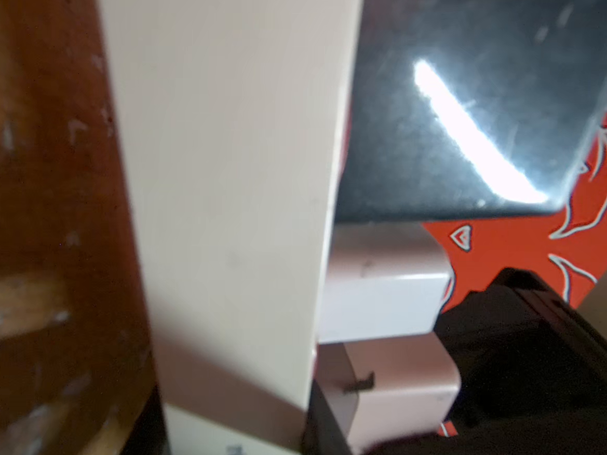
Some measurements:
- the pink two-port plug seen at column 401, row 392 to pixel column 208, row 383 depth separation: 5.4 cm
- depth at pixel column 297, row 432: 7.4 cm
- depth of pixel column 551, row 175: 7.2 cm
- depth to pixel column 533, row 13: 5.7 cm
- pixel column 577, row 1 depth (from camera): 5.8 cm
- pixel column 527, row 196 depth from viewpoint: 7.3 cm
